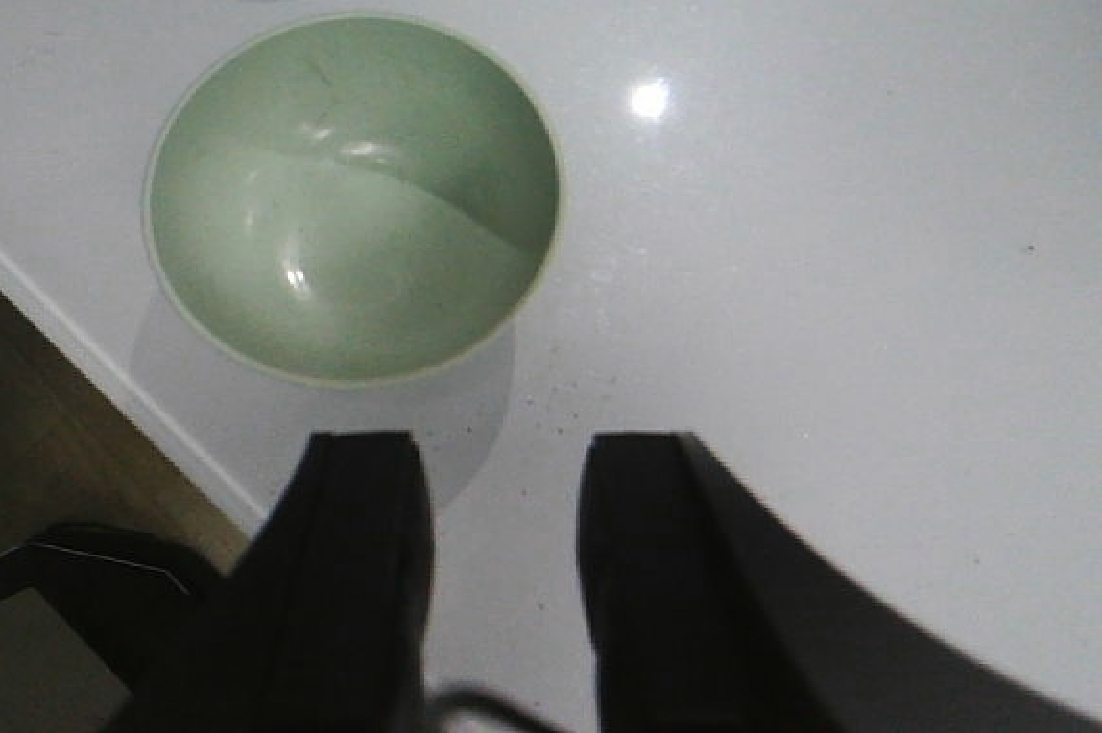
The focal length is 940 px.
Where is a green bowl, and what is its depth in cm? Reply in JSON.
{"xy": [354, 185], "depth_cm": 36.2}
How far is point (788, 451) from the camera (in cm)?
33.4
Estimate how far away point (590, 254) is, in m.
0.36
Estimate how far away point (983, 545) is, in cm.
32.3
